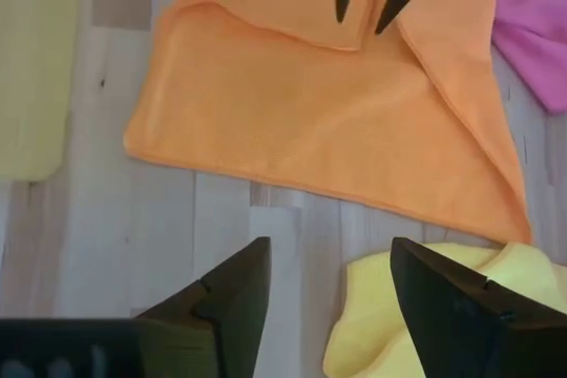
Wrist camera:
In the eye-in-hand camera, how far vertically is the cloth at (372,352) from the gripper's approach line (inches)?
6.5 inches down

Looking through the gripper camera, what's the vertical distance between the gripper's aim line and the orange towel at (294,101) (inches)?
1.0 inches up

For a student exercise: find the displacement, in the gripper frame, from the fingertips to the yellow tray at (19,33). In inches, please.
9.1 inches to the left, 3.1 inches up, 7.7 inches forward

How far does the orange towel sit to either side of the jaws (inches)?
0.7 inches to the left

Compared with the jaws, is the cloth at (372,352) on the left or the right?
right

